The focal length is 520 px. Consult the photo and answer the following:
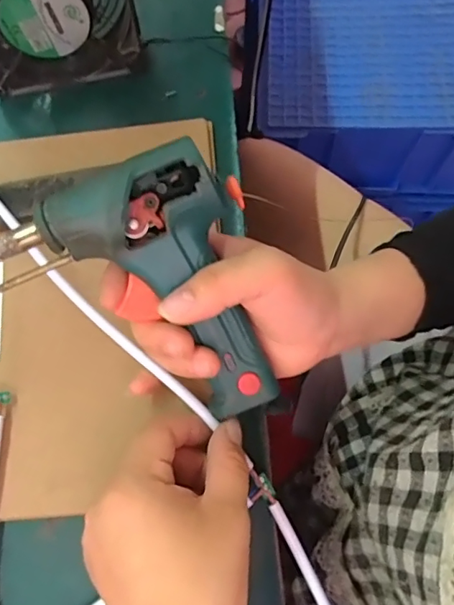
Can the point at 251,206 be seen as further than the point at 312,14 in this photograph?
No

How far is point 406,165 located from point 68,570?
0.76 meters

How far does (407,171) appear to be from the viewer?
2.801 feet

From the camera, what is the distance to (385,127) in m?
0.77

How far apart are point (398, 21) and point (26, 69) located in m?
0.66

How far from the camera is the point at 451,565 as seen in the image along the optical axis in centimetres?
21.7

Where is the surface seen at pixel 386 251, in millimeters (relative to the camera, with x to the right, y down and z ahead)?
(95, -31, 321)

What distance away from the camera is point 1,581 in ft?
0.91

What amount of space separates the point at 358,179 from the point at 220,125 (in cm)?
54.4

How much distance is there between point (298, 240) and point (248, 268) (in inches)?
11.76

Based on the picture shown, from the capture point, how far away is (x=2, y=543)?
28.3cm

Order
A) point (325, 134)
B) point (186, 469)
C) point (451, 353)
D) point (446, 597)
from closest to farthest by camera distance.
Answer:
1. point (446, 597)
2. point (186, 469)
3. point (451, 353)
4. point (325, 134)

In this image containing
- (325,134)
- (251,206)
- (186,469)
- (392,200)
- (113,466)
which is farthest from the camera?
(392,200)

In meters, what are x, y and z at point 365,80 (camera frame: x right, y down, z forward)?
(0.205, -0.333, 0.796)

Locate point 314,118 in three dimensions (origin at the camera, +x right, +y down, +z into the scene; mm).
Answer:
(126, -266, 763)

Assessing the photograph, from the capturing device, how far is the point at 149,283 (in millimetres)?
257

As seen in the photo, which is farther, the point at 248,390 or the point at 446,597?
the point at 248,390

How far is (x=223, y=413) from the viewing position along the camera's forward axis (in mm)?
278

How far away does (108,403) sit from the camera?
0.32 metres

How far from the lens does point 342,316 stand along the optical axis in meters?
0.28

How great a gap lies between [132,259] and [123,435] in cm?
11.6

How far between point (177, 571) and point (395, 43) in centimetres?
83.0

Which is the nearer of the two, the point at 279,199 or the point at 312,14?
the point at 279,199
